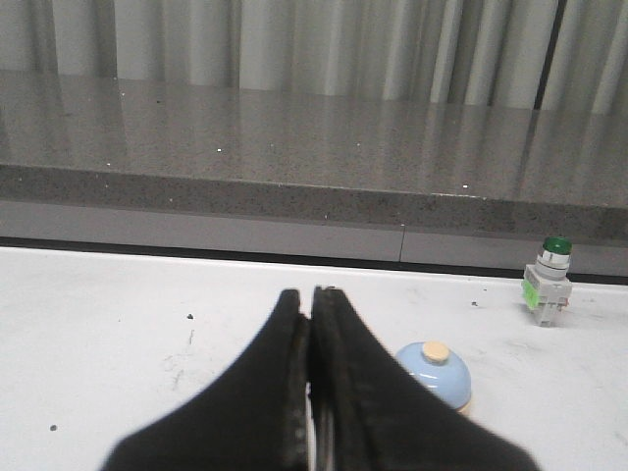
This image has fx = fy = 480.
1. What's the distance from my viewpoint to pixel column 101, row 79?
The photo places pixel column 101, row 79 at a depth of 1.055 m.
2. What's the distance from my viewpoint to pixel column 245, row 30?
The photo places pixel column 245, row 30 at a depth of 1.048 m.
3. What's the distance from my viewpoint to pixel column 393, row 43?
The photo places pixel column 393, row 43 at a depth of 1.043 m.
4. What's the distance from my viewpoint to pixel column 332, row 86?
The photo places pixel column 332, row 86 at a depth of 1.083 m.
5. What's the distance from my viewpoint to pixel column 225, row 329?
The photo places pixel column 225, row 329 at a depth of 0.424 m.
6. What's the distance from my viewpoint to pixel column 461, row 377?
The photo places pixel column 461, row 377 at a depth of 0.345 m.
